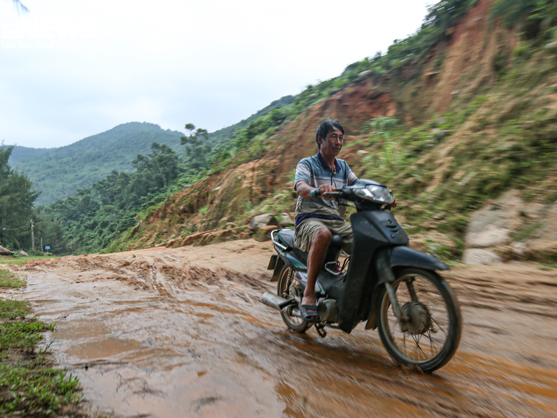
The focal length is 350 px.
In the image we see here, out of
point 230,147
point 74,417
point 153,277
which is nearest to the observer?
point 74,417

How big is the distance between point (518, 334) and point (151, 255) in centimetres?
976

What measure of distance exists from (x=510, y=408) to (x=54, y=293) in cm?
627

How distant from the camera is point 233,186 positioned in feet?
52.1

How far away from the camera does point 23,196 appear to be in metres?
40.6

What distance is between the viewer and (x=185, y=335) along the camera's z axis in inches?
131

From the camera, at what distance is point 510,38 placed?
28.5ft

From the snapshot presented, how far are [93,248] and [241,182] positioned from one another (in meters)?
28.6

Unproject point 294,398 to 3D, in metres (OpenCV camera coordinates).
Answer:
(0.10, 1.13, 2.07)

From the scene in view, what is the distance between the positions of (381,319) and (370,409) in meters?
0.72

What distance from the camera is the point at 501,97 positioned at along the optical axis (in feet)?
24.8

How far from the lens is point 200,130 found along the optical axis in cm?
3968

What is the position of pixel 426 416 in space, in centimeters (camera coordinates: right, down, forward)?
(77, 108, 179)

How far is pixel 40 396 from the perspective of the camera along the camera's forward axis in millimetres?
1890

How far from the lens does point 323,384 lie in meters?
2.25

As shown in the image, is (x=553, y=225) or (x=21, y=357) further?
(x=553, y=225)

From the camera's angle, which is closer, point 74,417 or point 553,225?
point 74,417

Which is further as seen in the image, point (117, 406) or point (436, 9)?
point (436, 9)

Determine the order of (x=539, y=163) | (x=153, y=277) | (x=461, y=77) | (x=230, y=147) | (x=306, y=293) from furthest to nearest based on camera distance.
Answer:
(x=230, y=147)
(x=461, y=77)
(x=153, y=277)
(x=539, y=163)
(x=306, y=293)

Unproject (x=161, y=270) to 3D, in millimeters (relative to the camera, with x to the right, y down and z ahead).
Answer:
(-2592, 1368, 7721)

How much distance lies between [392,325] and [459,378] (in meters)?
0.51

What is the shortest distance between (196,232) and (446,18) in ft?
43.3

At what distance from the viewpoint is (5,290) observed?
19.8 feet
